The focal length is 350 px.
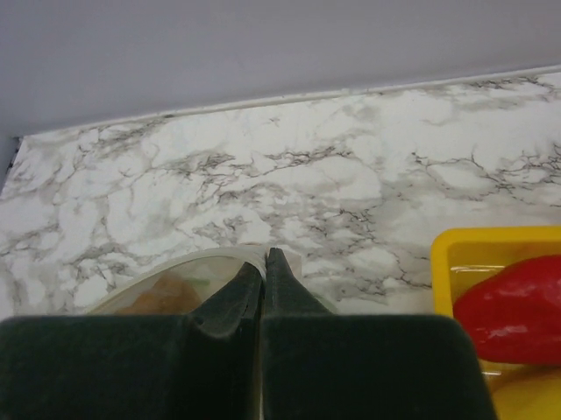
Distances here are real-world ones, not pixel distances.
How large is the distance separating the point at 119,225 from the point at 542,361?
45.3cm

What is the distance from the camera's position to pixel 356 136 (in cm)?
37.5

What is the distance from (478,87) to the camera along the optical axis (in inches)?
13.61

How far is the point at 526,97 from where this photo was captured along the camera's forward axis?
32.6cm

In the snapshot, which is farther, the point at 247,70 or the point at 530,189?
the point at 247,70

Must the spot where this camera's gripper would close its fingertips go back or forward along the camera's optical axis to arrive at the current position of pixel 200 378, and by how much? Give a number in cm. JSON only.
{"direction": "back", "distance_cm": 10.5}

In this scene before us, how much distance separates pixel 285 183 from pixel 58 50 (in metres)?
0.317

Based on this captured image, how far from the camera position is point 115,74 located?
44.1 centimetres

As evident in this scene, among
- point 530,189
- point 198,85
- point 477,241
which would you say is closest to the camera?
point 477,241

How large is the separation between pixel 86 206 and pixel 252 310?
0.486 meters

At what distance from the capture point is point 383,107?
0.376m

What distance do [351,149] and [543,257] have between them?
0.202 metres

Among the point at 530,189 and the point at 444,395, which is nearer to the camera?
the point at 444,395

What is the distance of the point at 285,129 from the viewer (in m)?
0.411

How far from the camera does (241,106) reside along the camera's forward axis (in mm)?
451

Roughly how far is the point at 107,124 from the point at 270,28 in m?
0.329

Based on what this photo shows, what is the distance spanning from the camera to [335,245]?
0.341 m

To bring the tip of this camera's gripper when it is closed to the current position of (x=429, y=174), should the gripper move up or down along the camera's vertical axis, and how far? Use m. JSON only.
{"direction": "up", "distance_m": 0.056}

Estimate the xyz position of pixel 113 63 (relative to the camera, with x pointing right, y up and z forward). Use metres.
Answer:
(-0.208, 0.183, 0.419)

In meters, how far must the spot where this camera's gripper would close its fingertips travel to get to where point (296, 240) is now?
0.210

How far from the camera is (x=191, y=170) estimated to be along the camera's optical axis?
0.440m

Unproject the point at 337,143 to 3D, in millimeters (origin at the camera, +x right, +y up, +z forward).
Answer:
(60, 76, 380)

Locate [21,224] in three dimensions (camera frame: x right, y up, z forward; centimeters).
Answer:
(-40.1, -1.9, 52.2)

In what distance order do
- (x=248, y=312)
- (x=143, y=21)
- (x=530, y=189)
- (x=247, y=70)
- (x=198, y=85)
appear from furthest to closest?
(x=198, y=85), (x=247, y=70), (x=143, y=21), (x=530, y=189), (x=248, y=312)

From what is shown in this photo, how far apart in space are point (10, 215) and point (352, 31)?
57.1 cm

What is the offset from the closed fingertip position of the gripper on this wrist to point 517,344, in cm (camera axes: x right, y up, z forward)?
(15.6, -6.5, 6.8)
